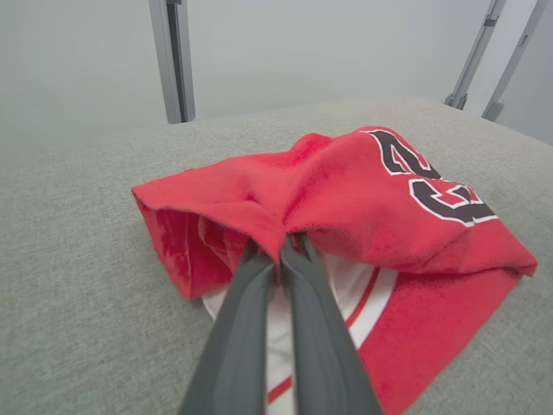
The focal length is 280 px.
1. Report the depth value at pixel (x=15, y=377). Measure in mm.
121 millimetres
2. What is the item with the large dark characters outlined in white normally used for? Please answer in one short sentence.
It is normally worn as clothing.
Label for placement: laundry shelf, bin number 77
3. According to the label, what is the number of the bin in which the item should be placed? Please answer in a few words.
Bin number 77
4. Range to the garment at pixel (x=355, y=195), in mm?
141 millimetres
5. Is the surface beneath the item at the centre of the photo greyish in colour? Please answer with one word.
Yes
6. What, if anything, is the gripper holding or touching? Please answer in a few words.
A piece of red fabric
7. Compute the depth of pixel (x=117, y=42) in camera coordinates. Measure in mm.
488 millimetres
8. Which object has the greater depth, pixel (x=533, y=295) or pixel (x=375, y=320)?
Pixel (x=533, y=295)
